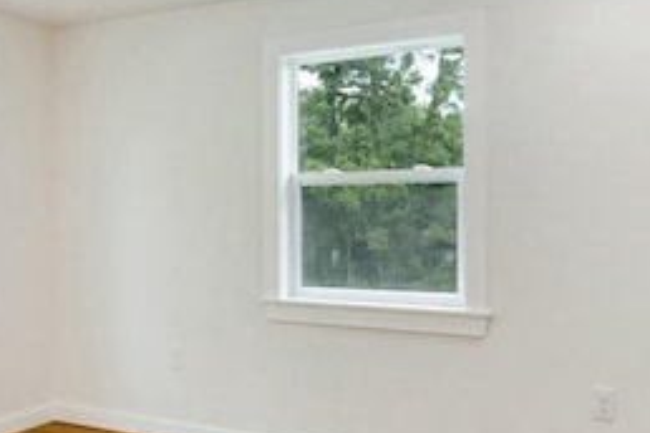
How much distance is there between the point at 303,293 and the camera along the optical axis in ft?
12.9

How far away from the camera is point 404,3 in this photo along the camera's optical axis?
11.7ft

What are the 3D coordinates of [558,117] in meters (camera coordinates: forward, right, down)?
(3.29, 0.96, -0.41)

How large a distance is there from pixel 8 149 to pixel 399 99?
85.7 inches

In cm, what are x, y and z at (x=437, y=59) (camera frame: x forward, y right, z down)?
(361, 51, -73)

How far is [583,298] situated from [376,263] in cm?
97

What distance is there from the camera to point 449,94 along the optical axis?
3581 mm

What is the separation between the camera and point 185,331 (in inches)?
162

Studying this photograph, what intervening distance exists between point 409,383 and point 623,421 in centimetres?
90

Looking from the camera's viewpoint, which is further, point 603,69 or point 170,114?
point 170,114

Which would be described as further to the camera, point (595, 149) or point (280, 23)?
point (280, 23)

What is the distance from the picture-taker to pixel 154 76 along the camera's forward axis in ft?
13.8

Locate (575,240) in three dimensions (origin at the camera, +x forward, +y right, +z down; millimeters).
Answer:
(3267, 1023, 99)

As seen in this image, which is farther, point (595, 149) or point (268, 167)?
point (268, 167)

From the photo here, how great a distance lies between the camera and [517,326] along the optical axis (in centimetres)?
336

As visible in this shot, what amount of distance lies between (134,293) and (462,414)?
1907 mm

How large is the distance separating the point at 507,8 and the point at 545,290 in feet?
3.98

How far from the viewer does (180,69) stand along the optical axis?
13.6ft

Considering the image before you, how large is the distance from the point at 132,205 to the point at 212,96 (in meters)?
0.78

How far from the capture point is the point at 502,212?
3.39 meters

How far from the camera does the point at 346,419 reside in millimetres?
3721
